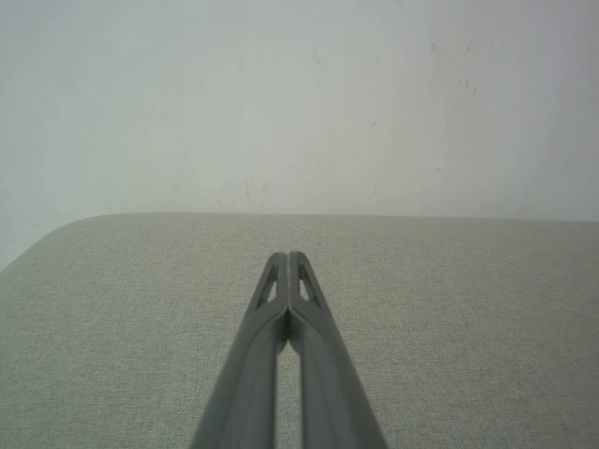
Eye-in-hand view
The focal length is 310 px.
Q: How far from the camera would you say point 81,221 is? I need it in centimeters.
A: Maybe 47.6 centimeters.
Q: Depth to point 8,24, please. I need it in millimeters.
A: Approximately 457 millimeters.
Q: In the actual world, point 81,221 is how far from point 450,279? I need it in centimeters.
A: Close to 53.0 centimeters.
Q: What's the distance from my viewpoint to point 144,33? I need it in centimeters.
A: That's 48.2 centimeters.
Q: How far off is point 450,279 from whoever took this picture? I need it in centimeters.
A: About 33.3 centimeters from the camera.
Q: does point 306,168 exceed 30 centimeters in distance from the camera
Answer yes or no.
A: Yes
